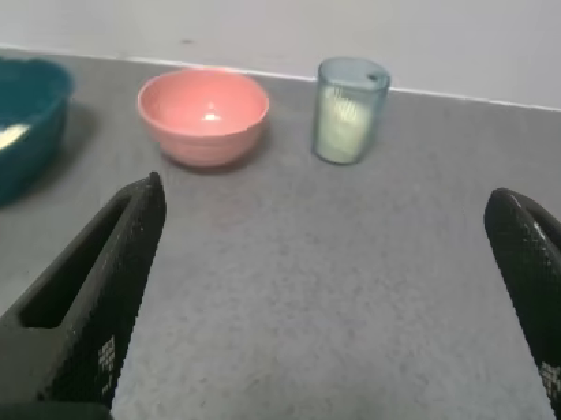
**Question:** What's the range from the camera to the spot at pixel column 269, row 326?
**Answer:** 0.369m

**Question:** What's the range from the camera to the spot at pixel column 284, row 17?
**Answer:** 0.641m

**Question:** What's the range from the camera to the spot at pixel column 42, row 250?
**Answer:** 0.409m

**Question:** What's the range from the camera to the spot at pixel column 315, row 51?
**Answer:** 0.670m

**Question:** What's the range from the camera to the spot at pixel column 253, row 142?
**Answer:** 0.501m

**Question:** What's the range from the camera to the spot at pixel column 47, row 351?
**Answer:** 0.066m

